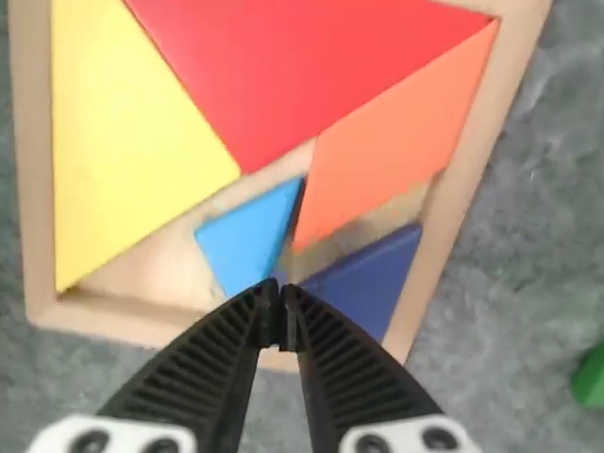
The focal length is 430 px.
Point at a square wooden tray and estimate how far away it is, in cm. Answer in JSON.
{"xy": [451, 195], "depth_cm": 12.4}
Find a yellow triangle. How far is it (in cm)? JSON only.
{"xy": [124, 142], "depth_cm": 11.9}
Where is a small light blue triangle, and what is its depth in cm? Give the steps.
Pixel: (246, 237)
Opposite edges: (246, 202), (276, 261)
Size in pixels = sqrt((276 - 246)^2 + (261 - 202)^2) = 66 px
Actual size: about 2.0 cm
Depth = focal length * actual size / size in pixels = 430 * 2.0 / 66 = 13.0 cm
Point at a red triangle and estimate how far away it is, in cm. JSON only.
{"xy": [293, 66], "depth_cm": 11.1}
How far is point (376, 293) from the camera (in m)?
0.14
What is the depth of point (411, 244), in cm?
12.9
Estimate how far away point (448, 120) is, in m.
0.12
